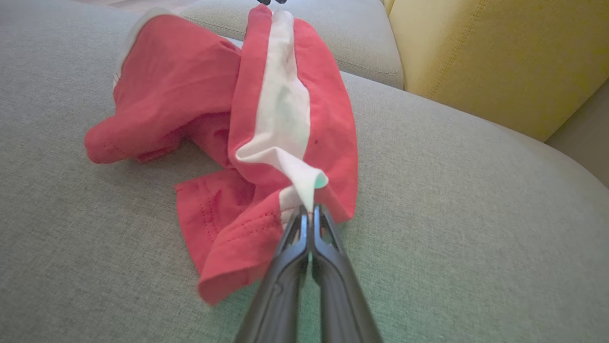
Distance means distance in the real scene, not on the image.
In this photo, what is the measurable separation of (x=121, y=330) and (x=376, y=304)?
0.130 m

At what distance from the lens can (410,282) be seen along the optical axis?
0.486 ft

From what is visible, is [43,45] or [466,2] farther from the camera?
[466,2]

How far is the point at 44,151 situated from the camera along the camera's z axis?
0.163 m

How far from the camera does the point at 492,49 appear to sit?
1.479 feet

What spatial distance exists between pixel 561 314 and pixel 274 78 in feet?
0.801

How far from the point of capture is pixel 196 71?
5.83 inches

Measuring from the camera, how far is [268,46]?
0.171 m

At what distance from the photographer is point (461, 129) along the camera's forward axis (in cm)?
32.0

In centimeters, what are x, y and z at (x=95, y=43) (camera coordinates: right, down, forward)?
(-22.2, -13.6, 27.2)

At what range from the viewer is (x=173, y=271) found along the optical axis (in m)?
0.130

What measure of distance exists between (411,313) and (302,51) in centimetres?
19.8

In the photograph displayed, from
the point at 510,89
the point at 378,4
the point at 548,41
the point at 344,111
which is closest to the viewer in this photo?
the point at 344,111

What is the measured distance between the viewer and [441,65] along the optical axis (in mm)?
510

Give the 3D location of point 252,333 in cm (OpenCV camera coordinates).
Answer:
(-1.2, 3.7, 5.4)

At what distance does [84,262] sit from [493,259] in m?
0.255

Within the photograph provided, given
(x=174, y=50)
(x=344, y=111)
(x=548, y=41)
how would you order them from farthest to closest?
(x=548, y=41) → (x=344, y=111) → (x=174, y=50)

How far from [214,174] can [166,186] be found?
0.101 ft

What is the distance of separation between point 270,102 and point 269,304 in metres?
0.111

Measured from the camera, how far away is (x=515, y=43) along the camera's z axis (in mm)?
435

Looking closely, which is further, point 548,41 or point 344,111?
point 548,41

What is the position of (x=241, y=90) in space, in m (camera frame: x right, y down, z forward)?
(-0.035, -0.045, 0.146)

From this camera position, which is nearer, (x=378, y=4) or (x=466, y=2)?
(x=466, y=2)
